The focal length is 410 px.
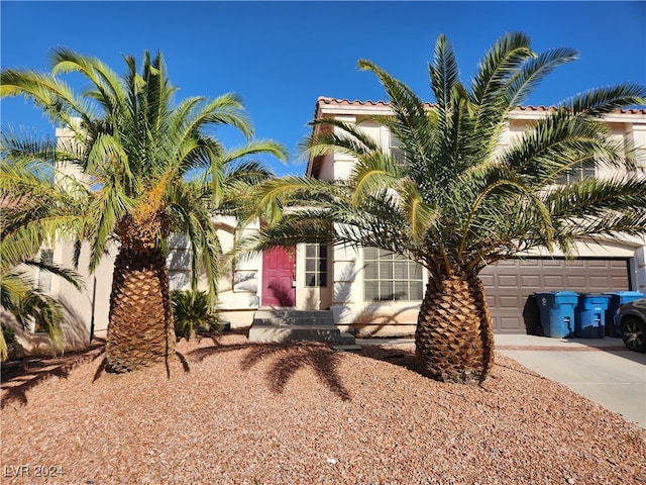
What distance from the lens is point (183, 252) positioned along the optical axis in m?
10.6

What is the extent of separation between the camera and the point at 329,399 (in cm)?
556

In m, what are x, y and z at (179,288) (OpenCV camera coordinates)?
(-3.63, 1.16, 10.35)

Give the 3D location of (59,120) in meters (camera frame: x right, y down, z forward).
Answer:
(-4.05, -1.87, 6.29)

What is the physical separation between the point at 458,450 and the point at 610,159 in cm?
411

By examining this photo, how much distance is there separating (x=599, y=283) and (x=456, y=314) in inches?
297

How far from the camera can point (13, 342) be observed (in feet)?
27.8

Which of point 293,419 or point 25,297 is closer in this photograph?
point 293,419

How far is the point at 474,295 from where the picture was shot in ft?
20.3

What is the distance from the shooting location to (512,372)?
6.93 m

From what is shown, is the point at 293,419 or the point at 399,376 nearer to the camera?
the point at 293,419

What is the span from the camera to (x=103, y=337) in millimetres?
10625

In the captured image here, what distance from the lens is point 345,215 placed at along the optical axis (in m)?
6.73

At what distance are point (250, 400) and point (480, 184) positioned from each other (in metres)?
4.36

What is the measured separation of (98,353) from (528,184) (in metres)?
8.41

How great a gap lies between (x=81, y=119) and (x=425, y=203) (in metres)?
5.48

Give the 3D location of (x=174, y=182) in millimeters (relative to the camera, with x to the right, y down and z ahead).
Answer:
(-2371, -956, 6523)

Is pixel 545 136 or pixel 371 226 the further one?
pixel 371 226

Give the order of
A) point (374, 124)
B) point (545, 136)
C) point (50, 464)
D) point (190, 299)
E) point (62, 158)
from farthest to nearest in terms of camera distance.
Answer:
point (374, 124) > point (190, 299) > point (62, 158) > point (545, 136) > point (50, 464)

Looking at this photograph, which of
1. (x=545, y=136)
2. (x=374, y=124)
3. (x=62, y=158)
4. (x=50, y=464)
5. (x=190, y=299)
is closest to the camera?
(x=50, y=464)

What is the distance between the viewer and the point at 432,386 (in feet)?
19.6

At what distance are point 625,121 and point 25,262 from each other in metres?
14.5

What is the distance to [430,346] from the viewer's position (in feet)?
20.3
